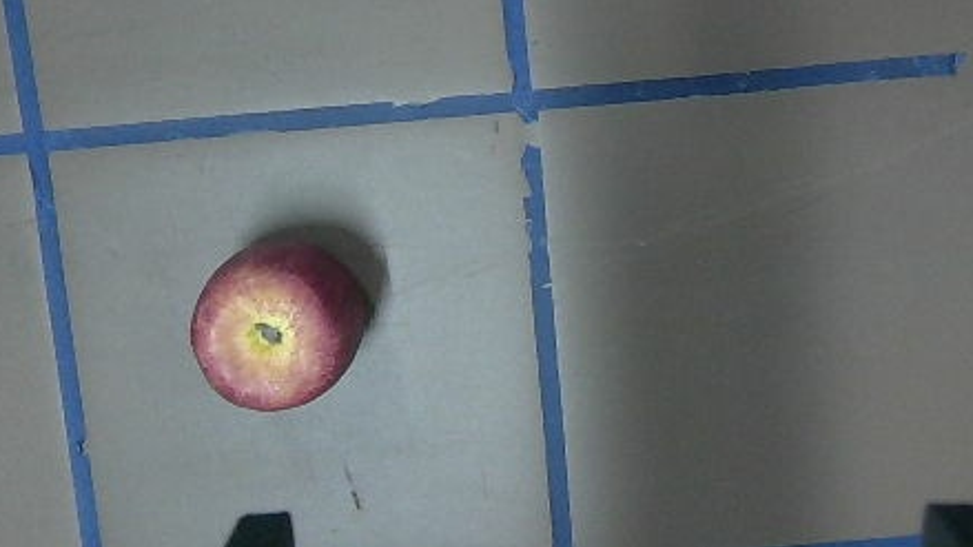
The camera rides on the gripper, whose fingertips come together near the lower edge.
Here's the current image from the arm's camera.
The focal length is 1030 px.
**Sideways, where's the red apple at x=282, y=313 compared to the fingertips (mm)? Just the number. Use signs: + is left.**
119

